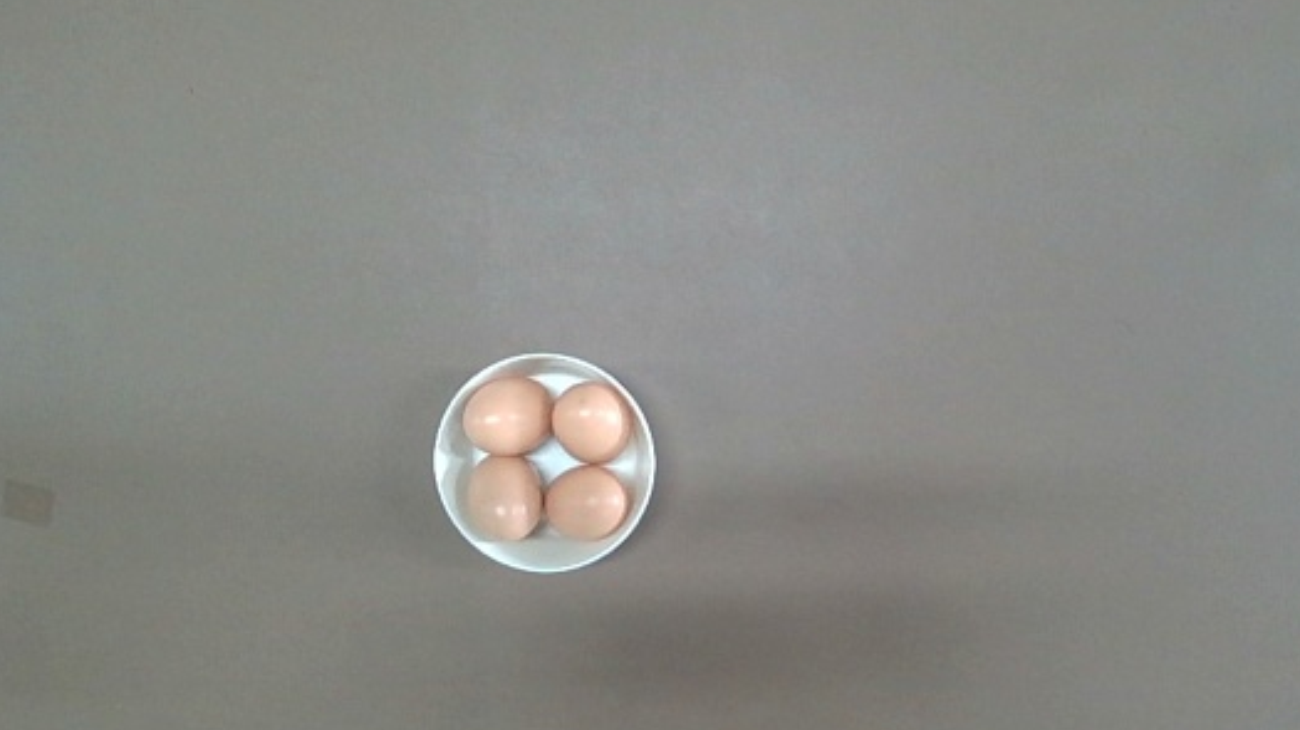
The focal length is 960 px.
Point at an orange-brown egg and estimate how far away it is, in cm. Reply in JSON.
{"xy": [590, 421], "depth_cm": 50.9}
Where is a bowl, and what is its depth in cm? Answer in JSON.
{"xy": [546, 548], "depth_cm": 53.4}
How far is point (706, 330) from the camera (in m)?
0.552
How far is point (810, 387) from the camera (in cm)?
55.5
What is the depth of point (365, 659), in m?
0.575
